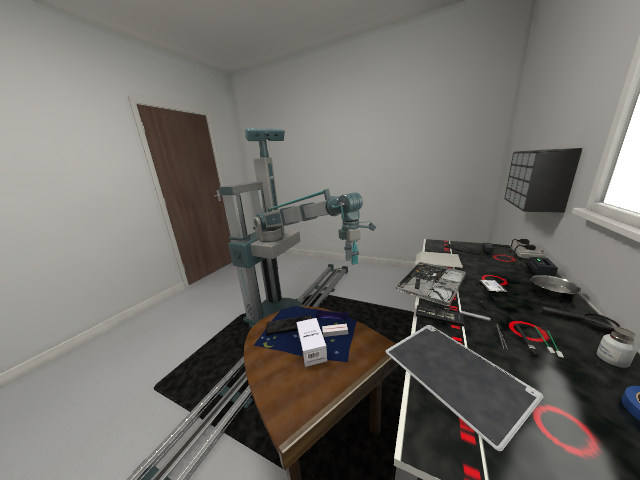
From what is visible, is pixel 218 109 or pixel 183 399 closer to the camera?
pixel 183 399

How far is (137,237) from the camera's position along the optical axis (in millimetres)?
2284

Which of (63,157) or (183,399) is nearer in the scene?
(183,399)

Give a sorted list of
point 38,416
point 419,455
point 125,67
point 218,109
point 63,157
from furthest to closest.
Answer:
point 218,109 > point 125,67 > point 63,157 > point 38,416 > point 419,455

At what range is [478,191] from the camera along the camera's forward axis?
7.585 ft

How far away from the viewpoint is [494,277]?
1.11 meters

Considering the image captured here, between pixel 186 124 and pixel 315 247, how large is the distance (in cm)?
220.6

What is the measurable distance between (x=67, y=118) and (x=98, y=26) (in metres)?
0.85

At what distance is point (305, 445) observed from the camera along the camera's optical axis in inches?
28.57

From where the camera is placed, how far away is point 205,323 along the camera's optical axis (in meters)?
2.12

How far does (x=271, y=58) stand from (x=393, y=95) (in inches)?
60.62

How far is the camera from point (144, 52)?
7.259 feet

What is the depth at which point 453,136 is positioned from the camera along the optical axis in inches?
88.81

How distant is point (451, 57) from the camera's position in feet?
6.81

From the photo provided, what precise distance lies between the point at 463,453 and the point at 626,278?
834 millimetres

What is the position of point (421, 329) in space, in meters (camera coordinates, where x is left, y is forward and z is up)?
(-0.362, 0.811, -0.319)

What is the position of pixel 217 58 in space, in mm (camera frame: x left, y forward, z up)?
(1180, 2620, 2089)

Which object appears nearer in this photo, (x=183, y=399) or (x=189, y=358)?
(x=183, y=399)

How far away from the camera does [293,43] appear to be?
7.925ft

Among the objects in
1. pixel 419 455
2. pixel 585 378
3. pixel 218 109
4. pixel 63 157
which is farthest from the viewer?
pixel 218 109

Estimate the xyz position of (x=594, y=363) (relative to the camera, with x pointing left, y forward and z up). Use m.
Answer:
(-0.776, 0.644, -0.349)

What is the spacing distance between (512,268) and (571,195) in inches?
16.78

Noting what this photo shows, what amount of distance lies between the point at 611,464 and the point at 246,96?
3.88 metres
